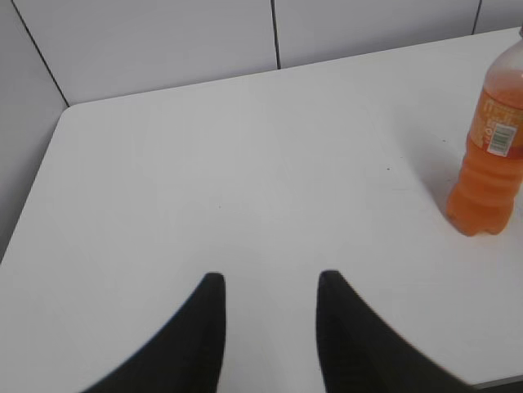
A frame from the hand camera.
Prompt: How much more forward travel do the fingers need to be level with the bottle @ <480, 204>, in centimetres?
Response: 25.8 centimetres

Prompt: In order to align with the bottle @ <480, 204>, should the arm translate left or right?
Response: Right

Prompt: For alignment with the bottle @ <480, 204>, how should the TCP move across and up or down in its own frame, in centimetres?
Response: 20.6 centimetres right, 8.3 centimetres down

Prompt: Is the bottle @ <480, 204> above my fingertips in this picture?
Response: Yes

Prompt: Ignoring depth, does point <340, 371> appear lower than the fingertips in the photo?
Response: Yes

